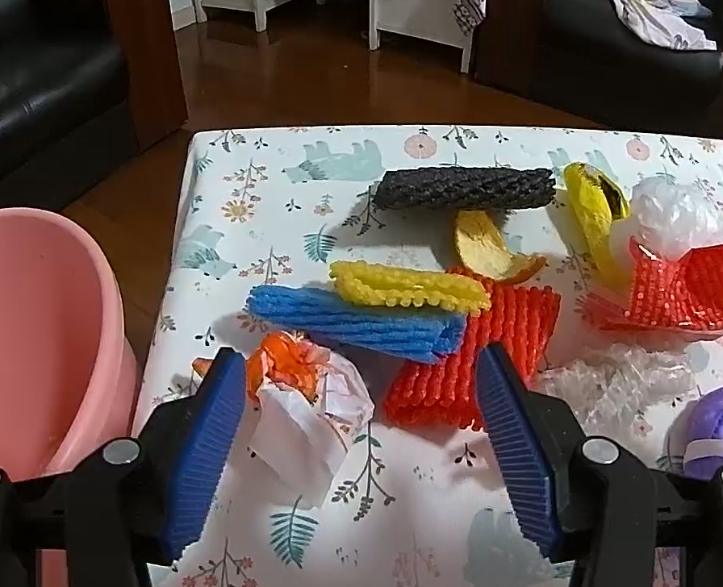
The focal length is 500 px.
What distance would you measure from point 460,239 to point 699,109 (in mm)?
1238

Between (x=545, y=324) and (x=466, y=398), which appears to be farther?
(x=545, y=324)

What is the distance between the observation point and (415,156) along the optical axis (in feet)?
1.12

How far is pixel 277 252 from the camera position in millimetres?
285

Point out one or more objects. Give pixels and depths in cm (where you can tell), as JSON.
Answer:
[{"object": "red mesh bag", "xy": [676, 289]}, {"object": "white-and-orange crumpled wrapper", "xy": [307, 405], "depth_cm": 17.6}]

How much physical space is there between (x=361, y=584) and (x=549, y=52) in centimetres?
142.1

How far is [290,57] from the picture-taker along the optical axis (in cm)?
159.5

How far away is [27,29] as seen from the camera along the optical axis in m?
1.01

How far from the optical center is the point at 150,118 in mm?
1124

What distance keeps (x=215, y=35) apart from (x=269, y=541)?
2.05 metres

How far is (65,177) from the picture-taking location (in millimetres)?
978

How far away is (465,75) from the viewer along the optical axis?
1.49 meters

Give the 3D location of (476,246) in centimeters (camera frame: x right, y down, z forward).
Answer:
(6.5, -2.6, 27.7)

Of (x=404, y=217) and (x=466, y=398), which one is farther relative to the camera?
(x=404, y=217)

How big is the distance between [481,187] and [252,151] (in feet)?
0.56

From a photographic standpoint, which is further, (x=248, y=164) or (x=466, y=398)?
(x=248, y=164)

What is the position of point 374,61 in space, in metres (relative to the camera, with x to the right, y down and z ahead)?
(0.046, -0.783, 1.560)

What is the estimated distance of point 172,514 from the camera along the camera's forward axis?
0.07 metres
